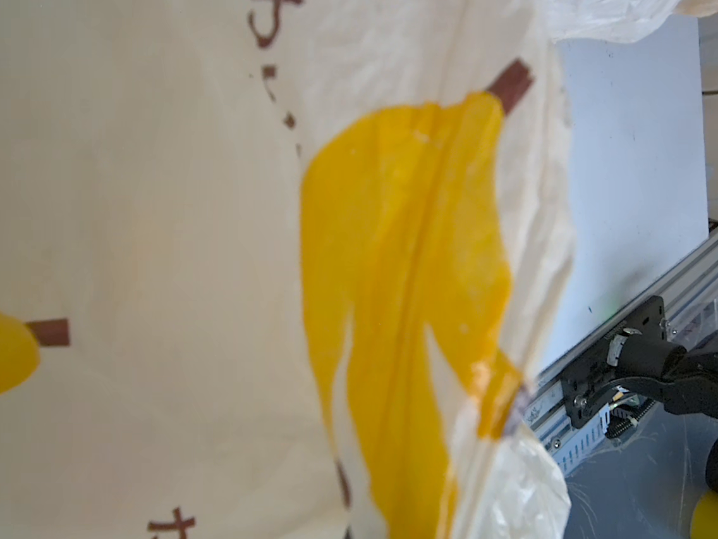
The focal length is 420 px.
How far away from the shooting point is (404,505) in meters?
0.08

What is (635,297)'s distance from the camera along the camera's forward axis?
0.50 meters

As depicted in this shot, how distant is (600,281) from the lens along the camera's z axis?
1.499 ft

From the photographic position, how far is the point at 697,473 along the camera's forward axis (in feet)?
2.06

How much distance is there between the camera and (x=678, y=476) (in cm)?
59.6

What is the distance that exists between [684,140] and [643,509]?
1.538ft

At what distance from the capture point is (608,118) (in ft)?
1.42

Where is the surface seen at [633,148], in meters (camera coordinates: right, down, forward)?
(0.319, -0.131, 0.458)

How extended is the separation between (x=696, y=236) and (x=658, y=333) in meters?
0.15

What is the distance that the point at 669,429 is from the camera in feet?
1.87

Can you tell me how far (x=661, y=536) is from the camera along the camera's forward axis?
591 millimetres

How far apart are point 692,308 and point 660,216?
0.541 ft

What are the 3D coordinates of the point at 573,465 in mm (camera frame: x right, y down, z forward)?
(248, 210, 471)

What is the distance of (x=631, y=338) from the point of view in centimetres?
45.2

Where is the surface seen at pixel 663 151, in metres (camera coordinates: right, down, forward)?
(0.379, -0.137, 0.487)
